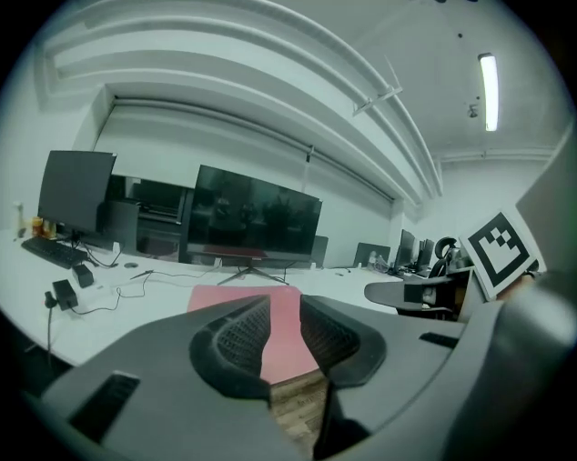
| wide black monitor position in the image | (257, 216) |
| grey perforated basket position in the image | not visible |
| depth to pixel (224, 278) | 58.4 cm |
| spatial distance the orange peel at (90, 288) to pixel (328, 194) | can't see any orange peel |
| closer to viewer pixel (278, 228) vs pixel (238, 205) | pixel (238, 205) |
